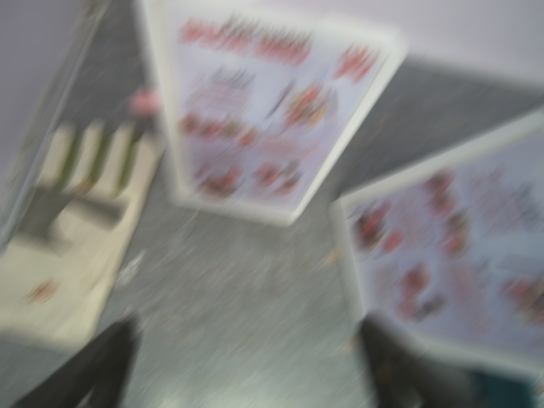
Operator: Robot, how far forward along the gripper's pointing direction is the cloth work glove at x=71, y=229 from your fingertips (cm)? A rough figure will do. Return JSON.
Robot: {"estimate_cm": 18}
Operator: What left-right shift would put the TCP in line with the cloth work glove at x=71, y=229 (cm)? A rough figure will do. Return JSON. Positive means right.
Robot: {"right_cm": -21}
